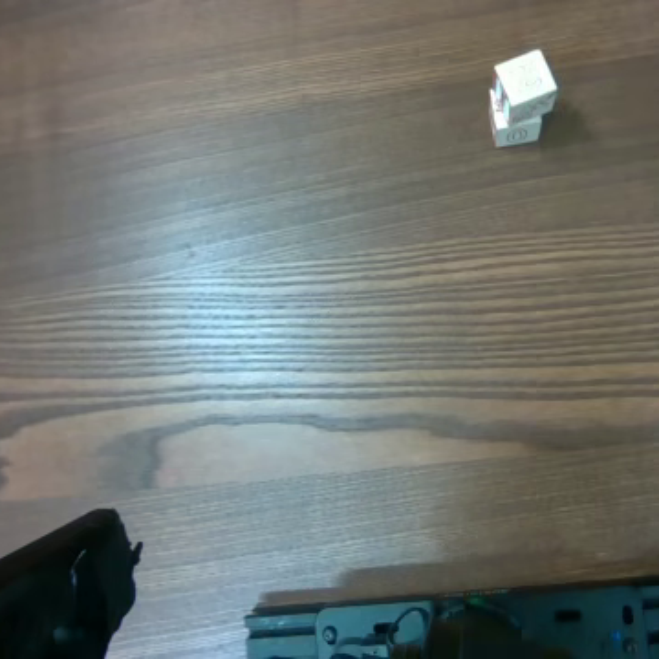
Gripper needs to go left or right to reach the cube at column 522, row 83? right
camera to the cube at column 522, row 83 distance pls
Give it in m. Digits only. 0.361
In the hand cam, gripper up or down to aim squarely at the cube at column 522, row 83? up
